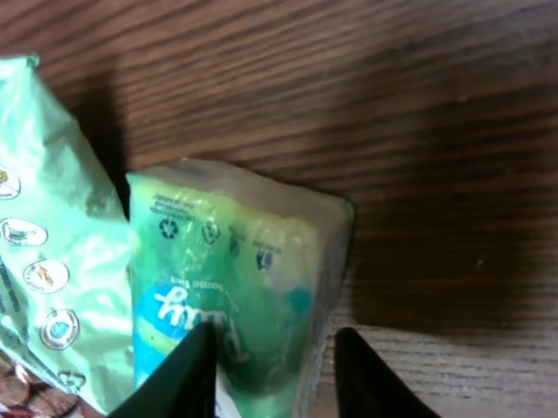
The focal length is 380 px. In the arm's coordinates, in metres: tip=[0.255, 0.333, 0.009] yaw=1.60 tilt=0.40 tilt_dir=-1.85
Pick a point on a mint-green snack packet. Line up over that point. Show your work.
Mint-green snack packet: pixel (18, 204)
Where the gripper would land: (284, 345)
Gap right in the image ~ -0.073 m
Gap up in the image ~ 0.032 m
Image right, in the arm's axes = (cos(yaw), sin(yaw)) = (cos(1.60), sin(1.60)) = (-0.029, 1.000)
Image up, in the arm's axes = (-sin(yaw), cos(yaw)) = (-1.000, -0.029)
Move = gap right * image right + gap up * image up = -0.073 * (-0.029, 1.000) + 0.032 * (-1.000, -0.029) = (-0.030, -0.074) m
Goal = tip + move = (0.255, 0.333) + (-0.030, -0.074) = (0.225, 0.259) m
Length of the move = sqrt((-0.030)**2 + (-0.074)**2) = 0.080 m
Lined up to begin with (within 0.02 m)? 0.080 >= 0.02, so no
